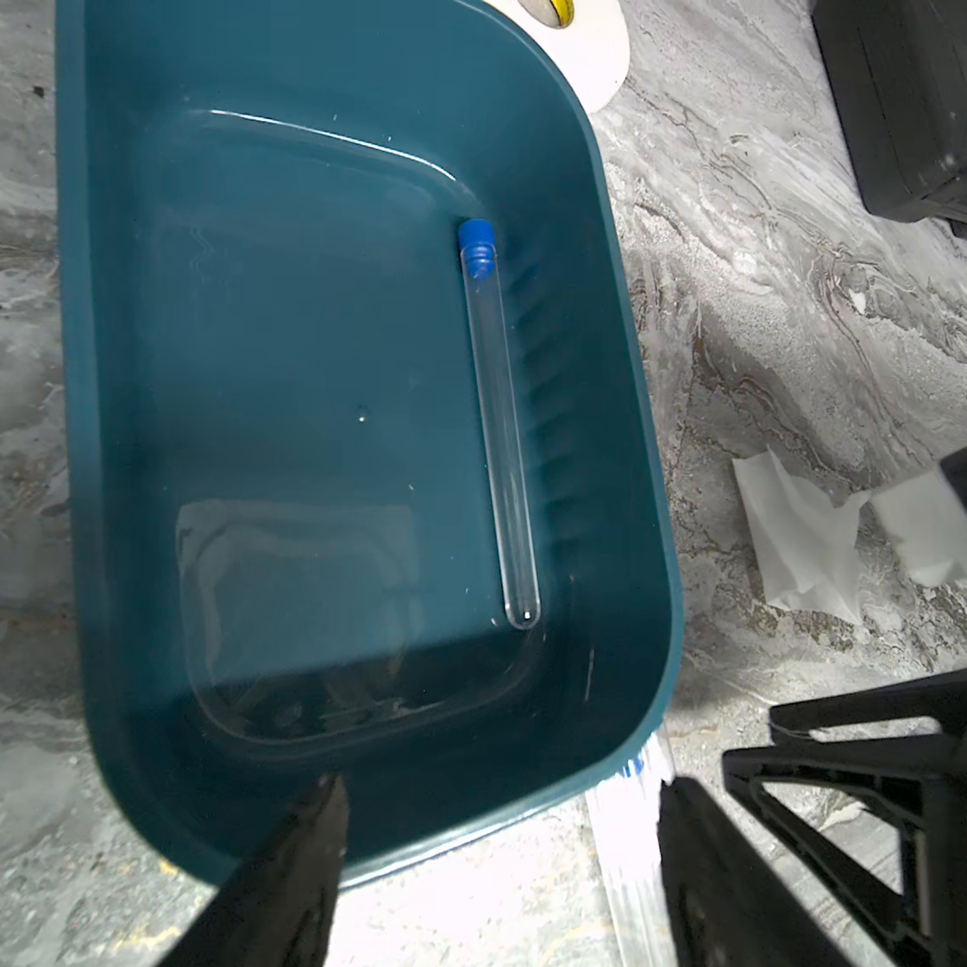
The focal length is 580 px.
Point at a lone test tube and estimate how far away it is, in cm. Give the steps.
Location: (499, 429)
Edges: (475, 220), (526, 631)
Size in pixels = sqrt((526 - 475)^2 + (631 - 220)^2) = 414 px
Physical size ≈ 16.2 cm
Distance = focal length * physical size / size in pixels = 580 * 16.2 / 414 = 22.7 cm
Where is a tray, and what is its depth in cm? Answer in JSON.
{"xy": [72, 360], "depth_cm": 12.1}
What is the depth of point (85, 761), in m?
0.159
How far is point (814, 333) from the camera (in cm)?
39.3
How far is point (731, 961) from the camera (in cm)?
7.0
